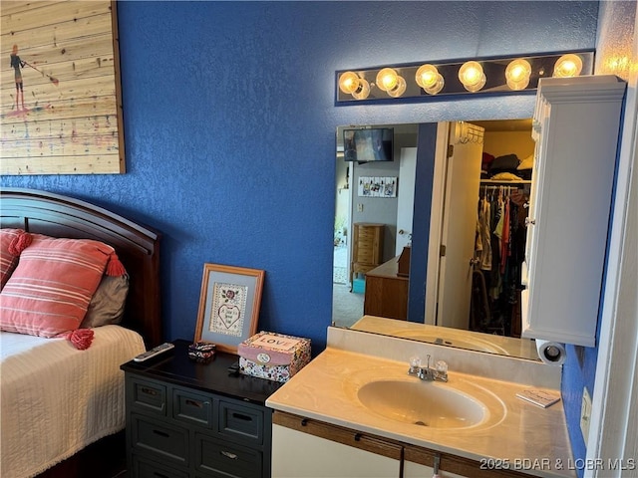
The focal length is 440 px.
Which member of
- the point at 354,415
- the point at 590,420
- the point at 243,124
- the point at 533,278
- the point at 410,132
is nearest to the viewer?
the point at 590,420

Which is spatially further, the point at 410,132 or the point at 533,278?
the point at 410,132

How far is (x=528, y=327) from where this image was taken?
113cm

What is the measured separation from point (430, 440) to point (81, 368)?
61.5 inches

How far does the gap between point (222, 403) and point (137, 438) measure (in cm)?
53

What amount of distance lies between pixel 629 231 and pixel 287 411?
111cm

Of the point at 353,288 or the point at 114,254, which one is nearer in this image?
the point at 353,288

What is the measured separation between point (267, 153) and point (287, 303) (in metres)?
0.70

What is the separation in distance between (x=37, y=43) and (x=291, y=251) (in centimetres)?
201

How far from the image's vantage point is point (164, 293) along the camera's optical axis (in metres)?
2.34

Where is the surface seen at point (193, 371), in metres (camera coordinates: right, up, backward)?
(-0.54, -0.57, -1.88)

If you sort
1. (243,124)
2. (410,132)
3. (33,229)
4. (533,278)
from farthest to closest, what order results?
(33,229) → (243,124) → (410,132) → (533,278)

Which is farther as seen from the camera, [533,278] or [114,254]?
[114,254]

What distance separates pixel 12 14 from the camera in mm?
2590

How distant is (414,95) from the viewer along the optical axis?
5.60 ft

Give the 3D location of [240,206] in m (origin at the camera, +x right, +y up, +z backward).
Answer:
(-0.38, 0.16, -2.10)

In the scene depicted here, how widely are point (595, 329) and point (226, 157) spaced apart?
1.65m

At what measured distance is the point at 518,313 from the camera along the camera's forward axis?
1.63 m

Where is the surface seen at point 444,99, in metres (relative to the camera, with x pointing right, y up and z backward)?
(0.48, 0.54, -1.67)

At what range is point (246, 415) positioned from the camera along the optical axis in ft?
5.34

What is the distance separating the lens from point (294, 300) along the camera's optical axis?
203 centimetres

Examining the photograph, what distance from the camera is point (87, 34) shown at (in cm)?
237

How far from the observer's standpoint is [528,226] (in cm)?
145
